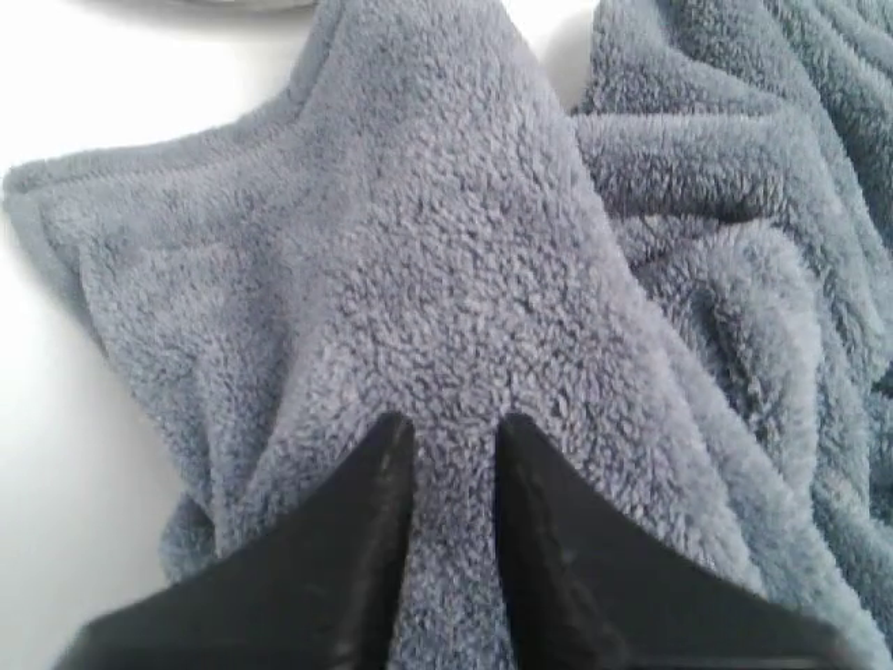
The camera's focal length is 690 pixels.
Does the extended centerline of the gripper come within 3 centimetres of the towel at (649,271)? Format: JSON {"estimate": false}
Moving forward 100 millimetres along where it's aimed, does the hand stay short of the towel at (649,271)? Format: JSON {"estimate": false}
